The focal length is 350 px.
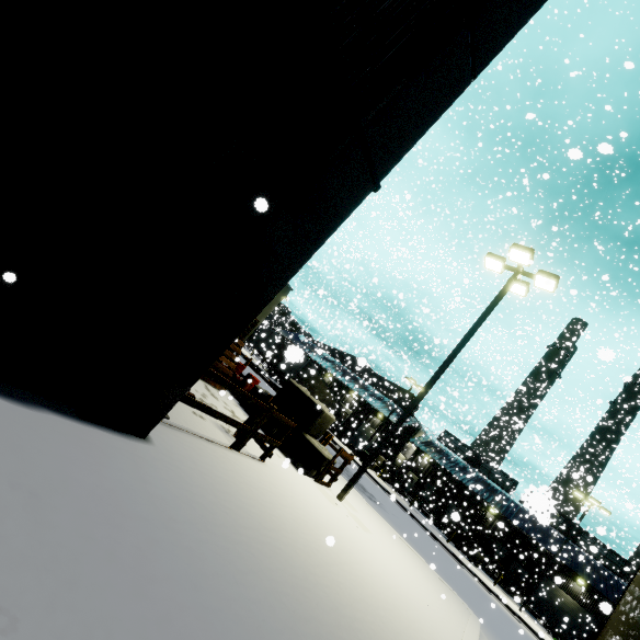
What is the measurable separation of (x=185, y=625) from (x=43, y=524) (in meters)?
1.27

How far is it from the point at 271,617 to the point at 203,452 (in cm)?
289

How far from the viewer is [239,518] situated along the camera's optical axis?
4.63 metres

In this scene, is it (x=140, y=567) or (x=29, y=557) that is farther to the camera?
(x=140, y=567)

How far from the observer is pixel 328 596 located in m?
4.62

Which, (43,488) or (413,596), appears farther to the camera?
(413,596)

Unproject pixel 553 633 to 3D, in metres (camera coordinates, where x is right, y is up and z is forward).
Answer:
(20.24, -27.26, 29.60)

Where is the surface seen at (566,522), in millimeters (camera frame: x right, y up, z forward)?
(28674, -23701, 40294)

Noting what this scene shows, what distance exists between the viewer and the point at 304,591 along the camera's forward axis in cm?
425

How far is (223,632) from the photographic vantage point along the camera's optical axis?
2740 millimetres

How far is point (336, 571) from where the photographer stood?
18.4 feet

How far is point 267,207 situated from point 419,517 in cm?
3166

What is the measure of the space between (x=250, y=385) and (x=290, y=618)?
32.8ft

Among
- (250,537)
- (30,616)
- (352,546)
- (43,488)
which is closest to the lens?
(30,616)

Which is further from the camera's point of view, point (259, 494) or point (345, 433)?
point (345, 433)

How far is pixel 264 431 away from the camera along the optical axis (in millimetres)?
11724

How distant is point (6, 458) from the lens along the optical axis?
2.64 meters

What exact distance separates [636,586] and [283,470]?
6.55 metres

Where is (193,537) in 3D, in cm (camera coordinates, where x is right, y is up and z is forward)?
(-130, -224, 352)

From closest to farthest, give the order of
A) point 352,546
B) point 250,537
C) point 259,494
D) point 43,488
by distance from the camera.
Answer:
point 43,488 < point 250,537 < point 259,494 < point 352,546

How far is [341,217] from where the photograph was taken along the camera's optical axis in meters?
5.18

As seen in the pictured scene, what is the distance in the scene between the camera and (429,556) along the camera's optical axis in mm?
16731

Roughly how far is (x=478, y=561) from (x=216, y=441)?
34.7 m
